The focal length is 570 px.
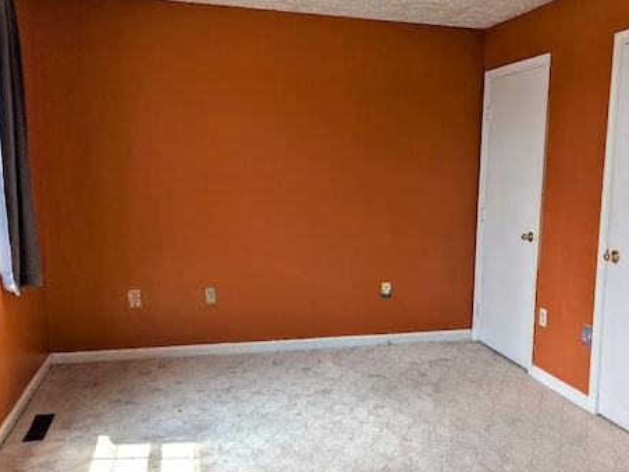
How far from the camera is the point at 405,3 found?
376 centimetres

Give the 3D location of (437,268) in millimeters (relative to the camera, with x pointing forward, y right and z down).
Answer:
(4512, 979, 256)

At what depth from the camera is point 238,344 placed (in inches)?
165

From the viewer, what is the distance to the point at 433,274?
14.8 ft

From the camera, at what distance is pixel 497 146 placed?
13.8 feet

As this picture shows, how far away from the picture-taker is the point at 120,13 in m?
3.83

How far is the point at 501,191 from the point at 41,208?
10.3 ft

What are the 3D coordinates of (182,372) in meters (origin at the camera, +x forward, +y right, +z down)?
(3.80, -0.86, 0.90)

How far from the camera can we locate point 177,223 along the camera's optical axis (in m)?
4.02

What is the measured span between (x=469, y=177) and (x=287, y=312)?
69.6 inches

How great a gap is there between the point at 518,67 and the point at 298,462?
2.94 metres

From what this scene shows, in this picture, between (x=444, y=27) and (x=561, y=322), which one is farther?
(x=444, y=27)

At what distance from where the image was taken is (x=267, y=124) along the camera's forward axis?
409 centimetres

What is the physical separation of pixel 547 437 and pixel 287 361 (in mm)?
1813

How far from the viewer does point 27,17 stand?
139 inches

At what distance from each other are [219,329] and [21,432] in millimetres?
1492

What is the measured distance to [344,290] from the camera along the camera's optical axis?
4341 millimetres

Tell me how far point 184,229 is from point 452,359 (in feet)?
6.95

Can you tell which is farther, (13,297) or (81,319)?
(81,319)

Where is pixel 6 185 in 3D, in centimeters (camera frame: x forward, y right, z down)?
(276, -144, -23)

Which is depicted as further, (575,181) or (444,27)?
(444,27)
